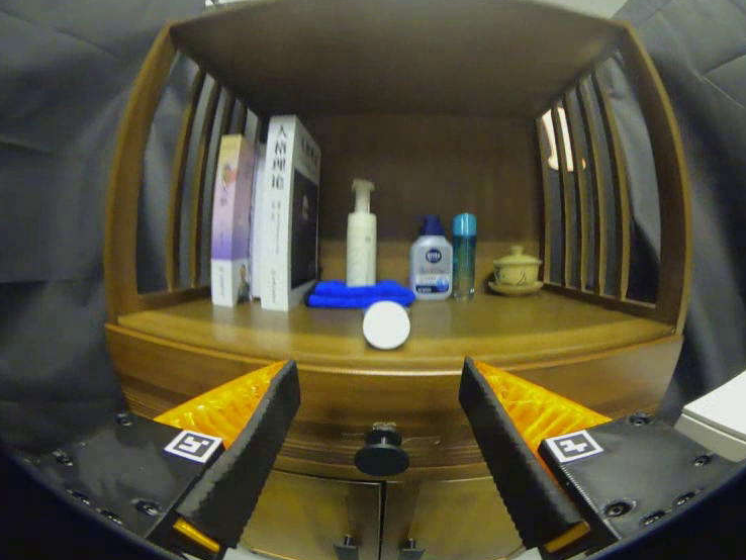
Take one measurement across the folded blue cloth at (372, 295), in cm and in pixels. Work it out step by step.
Actual span: about 14.0 cm
Edge pixels: (307, 295), (415, 295)
Span in the image = 415 - 307 = 108 px
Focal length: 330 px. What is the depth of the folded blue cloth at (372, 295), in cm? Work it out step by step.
Distance = focal length * actual span / span in the image = 330 * 14.0 / 108 = 42.8 cm
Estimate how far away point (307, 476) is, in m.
0.198
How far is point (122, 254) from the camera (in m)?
0.249
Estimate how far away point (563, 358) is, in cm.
21.8
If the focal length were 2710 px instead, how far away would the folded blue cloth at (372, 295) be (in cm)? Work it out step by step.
Distance = focal length * actual span / span in the image = 2710 * 14.0 / 108 = 351.3 cm
